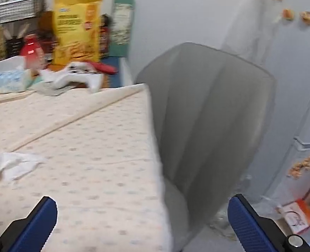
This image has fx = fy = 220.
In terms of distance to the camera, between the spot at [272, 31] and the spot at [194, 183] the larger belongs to the spot at [272, 31].
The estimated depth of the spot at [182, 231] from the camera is 58.5 cm.
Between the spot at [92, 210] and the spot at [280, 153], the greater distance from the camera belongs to the spot at [280, 153].
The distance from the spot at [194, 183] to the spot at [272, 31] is 83.8 cm.
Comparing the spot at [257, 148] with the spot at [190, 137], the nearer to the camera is the spot at [257, 148].
